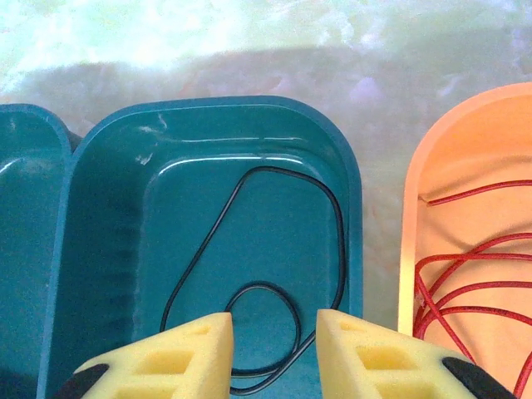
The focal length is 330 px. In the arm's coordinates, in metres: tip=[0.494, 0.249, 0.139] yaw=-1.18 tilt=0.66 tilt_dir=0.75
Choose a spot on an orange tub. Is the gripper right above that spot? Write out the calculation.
Orange tub: pixel (477, 147)
Going straight down, the gripper lands at: (322, 289)
Error right in the image ≈ 0.090 m
Error up in the image ≈ 0.077 m
Image right, in the arm's axes = (cos(yaw), sin(yaw)) = (cos(-1.18), sin(-1.18)) = (0.381, -0.925)
Image up, in the arm's axes = (-sin(yaw), cos(yaw)) = (0.925, 0.381)
Move = error right × image right + error up × image up = 0.090 × (0.381, -0.925) + 0.077 × (0.925, 0.381) = (0.106, -0.054) m
New position = tip + move = (0.494, 0.249) + (0.106, -0.054) = (0.600, 0.195) m
Length of the move = √(0.106² + (-0.054)²) = 0.119 m
Lined up (within 0.02 m)? 0.119 ≥ 0.02, so no
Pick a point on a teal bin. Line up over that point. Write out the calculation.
Teal bin: pixel (154, 174)
Going straight down, the gripper lands at: (322, 289)
Error right in the image ≈ -0.115 m
Error up in the image ≈ 0.081 m
Image right, in the arm's axes = (cos(yaw), sin(yaw)) = (cos(-1.18), sin(-1.18)) = (0.381, -0.925)
Image up, in the arm's axes = (-sin(yaw), cos(yaw)) = (0.925, 0.381)
Move = error right × image right + error up × image up = -0.115 × (0.381, -0.925) + 0.081 × (0.925, 0.381) = (0.031, 0.137) m
New position = tip + move = (0.494, 0.249) + (0.031, 0.137) = (0.525, 0.386) m
Length of the move = √(0.031² + 0.137²) = 0.140 m
Lined up already (within 0.02 m)? 0.140 ≥ 0.02, so no
